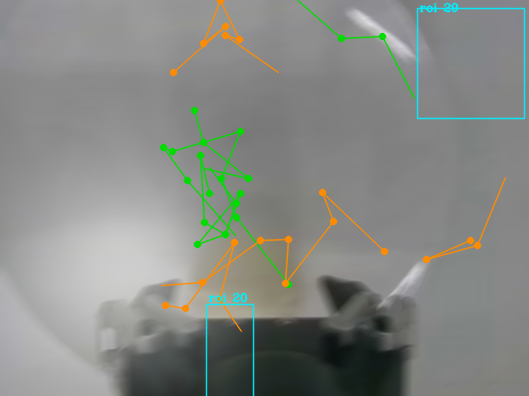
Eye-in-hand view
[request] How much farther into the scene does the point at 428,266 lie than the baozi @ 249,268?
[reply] 39 mm behind.
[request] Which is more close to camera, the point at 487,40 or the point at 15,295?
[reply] Pretty sure it's the point at 15,295.
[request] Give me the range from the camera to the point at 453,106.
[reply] Somewhere near 292 mm.
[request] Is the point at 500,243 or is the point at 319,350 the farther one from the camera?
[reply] The point at 500,243, it's more distant.
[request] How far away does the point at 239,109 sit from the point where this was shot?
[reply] It's roughly 246 mm from the lens.
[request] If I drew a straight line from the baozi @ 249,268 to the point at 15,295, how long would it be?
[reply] Straight line: 158 mm.
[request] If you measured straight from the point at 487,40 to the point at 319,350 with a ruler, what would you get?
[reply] It comes to 284 mm.
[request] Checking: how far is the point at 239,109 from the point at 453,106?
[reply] Just about 172 mm.
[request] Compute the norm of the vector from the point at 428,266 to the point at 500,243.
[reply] Somewhere around 71 mm.
